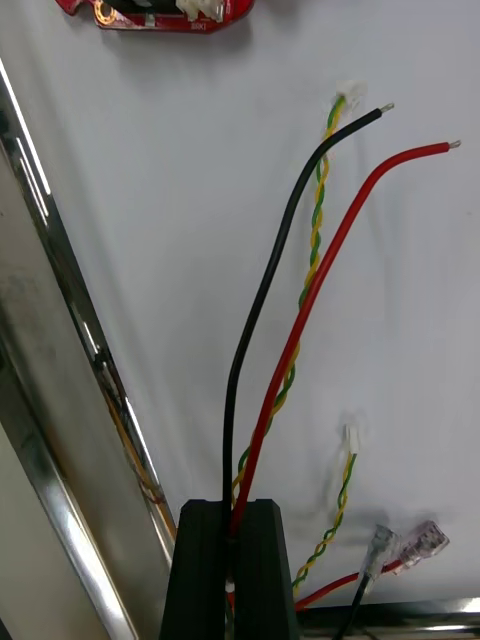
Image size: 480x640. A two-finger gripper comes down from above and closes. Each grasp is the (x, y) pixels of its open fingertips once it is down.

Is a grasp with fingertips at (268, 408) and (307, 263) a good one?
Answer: No

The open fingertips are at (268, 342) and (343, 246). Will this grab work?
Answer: No

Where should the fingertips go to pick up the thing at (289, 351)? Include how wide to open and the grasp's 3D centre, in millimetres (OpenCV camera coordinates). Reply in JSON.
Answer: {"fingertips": [[255, 285], [346, 323]], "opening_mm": 27, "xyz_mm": [19, -4, 109]}

